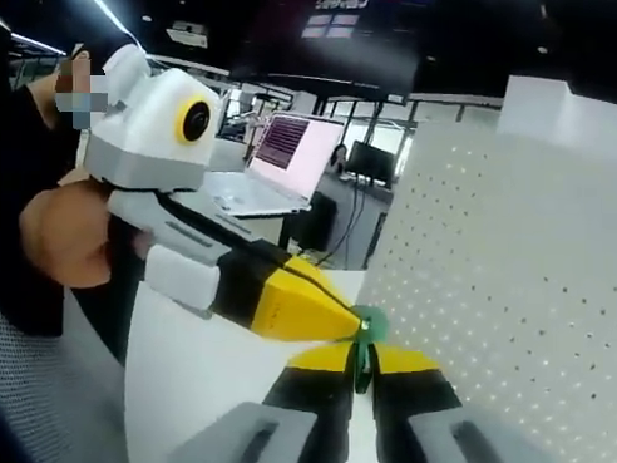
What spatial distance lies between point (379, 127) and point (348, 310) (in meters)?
5.576

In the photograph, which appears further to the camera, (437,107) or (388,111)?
(388,111)

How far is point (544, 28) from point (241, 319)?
268.6 cm

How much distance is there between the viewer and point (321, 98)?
2.407 feet

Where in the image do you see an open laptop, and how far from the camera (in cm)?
[280, 159], 77.5 cm

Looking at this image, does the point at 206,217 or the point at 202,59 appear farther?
the point at 202,59

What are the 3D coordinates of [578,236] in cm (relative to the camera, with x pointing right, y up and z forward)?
(25.3, -1.0, 15.3)

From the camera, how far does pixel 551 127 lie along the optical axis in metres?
1.578

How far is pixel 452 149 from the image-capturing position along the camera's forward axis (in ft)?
1.013

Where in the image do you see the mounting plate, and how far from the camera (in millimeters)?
[542,287], 186 millimeters

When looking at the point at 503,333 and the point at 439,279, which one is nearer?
the point at 503,333

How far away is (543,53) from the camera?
49.66 inches

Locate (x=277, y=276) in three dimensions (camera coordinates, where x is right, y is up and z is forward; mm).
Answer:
(-12, -17, 100)

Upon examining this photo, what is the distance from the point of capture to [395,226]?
0.398 metres

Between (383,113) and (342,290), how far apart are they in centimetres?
526.4

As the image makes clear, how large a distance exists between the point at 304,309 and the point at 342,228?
254.0cm

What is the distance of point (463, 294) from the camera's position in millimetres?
276

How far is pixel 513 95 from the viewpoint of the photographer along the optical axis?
6.347ft

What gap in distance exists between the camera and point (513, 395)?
0.187m

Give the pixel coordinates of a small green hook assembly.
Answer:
[363,341]
